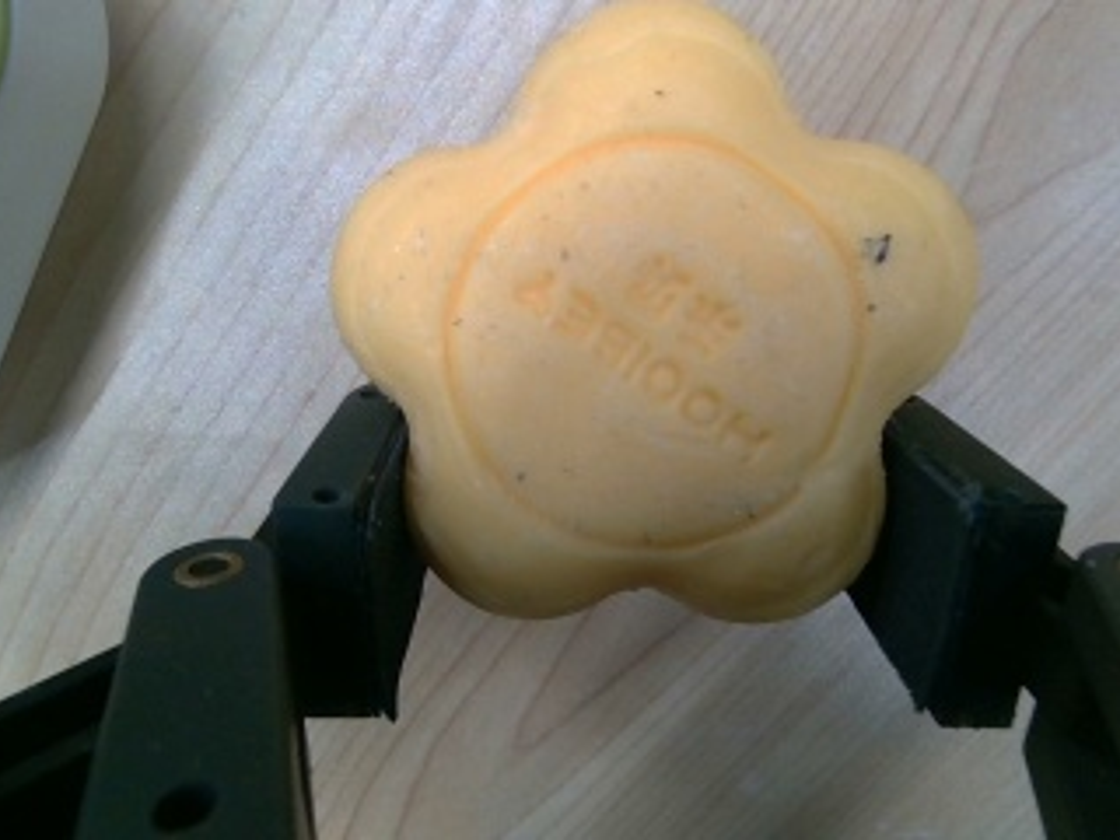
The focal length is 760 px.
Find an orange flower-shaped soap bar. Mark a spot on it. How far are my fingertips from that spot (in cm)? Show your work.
Where the fingertips would meet: at (617, 433), depth ≈ 11.2 cm
Orange flower-shaped soap bar: at (656, 285), depth ≈ 6.0 cm
Forward = object depth − fingertip depth = 6.0 − 11.2 = -5.2 cm
Right of the fingertips ≈ -0.2 cm
Down from the fingertips ≈ -1.3 cm
Total distance = √(forward² + right² + down²) = √((-5.2)² + (-0.2)² + (-1.3)²) = 5.4 cm
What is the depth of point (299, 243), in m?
0.111
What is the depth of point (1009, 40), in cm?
10.3
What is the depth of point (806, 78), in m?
0.105
